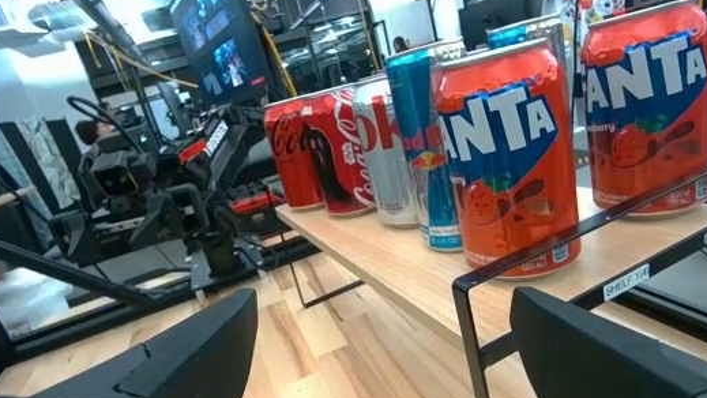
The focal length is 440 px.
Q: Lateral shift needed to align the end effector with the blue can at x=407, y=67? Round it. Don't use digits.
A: right by three centimetres
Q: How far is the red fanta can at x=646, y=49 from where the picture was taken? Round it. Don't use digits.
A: twenty-four centimetres
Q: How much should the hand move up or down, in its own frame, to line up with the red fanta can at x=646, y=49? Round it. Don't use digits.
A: up by six centimetres
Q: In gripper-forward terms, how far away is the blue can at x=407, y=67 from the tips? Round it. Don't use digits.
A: twenty centimetres
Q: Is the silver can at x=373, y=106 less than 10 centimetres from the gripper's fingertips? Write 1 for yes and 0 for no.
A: 0
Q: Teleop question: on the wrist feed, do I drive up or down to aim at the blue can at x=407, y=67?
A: up
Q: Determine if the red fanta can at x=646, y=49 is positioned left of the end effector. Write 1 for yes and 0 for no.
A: 0
